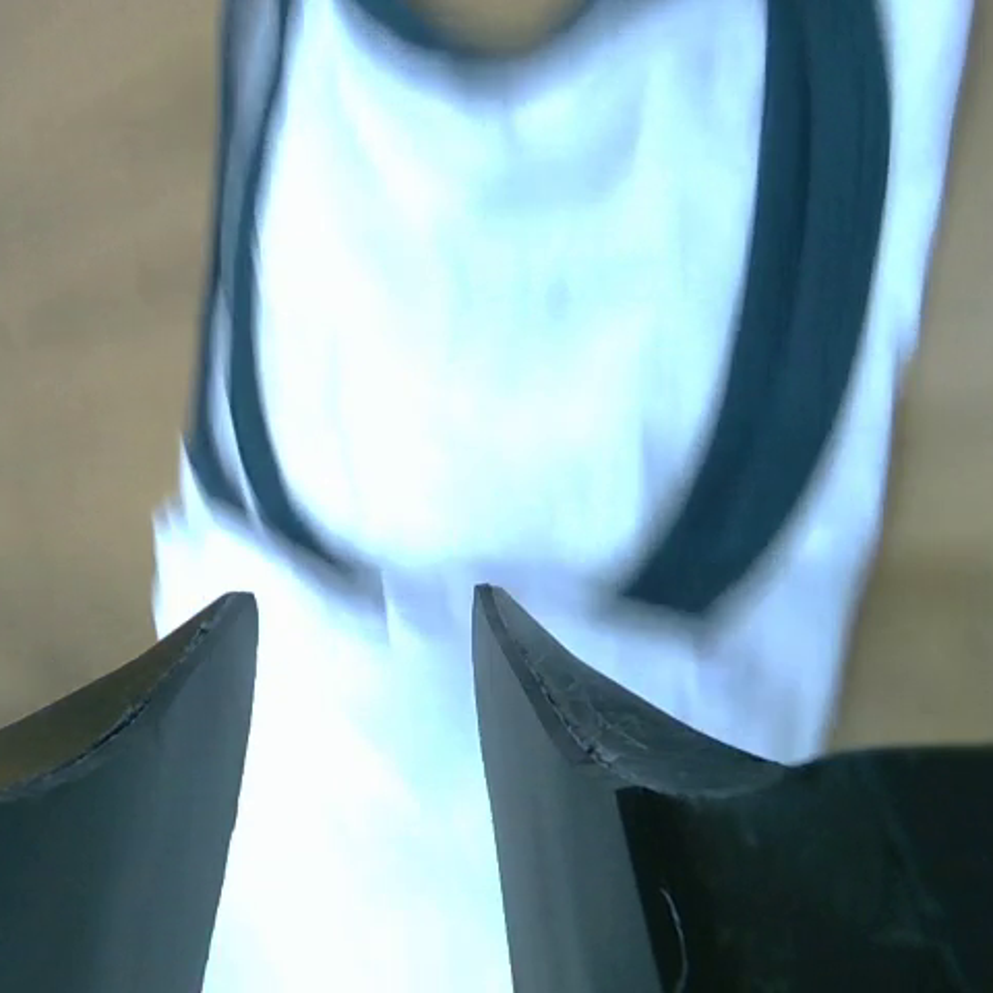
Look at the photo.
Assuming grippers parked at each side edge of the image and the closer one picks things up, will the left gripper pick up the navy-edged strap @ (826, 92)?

no

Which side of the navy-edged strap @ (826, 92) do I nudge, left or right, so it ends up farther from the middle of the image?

left

